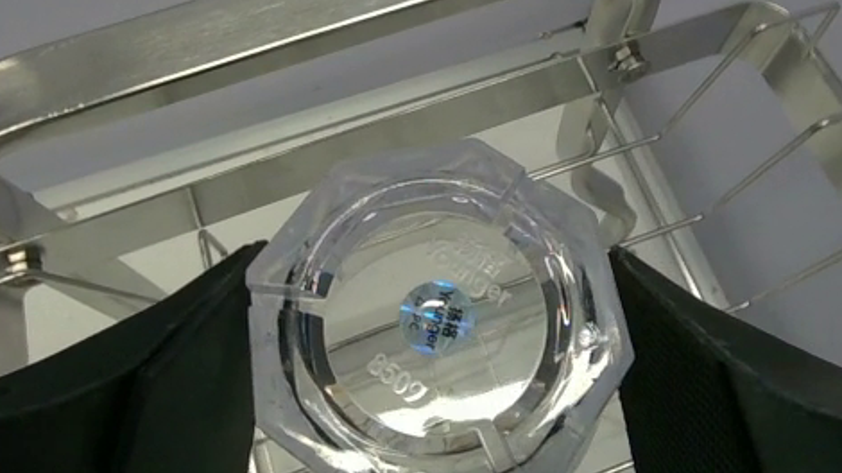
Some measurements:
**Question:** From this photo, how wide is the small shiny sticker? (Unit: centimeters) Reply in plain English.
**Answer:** The width across the small shiny sticker works out to 1.3 centimeters.

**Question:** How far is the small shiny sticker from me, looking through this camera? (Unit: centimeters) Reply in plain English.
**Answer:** From the viewpoint of this photo, the small shiny sticker is 12.8 centimeters away.

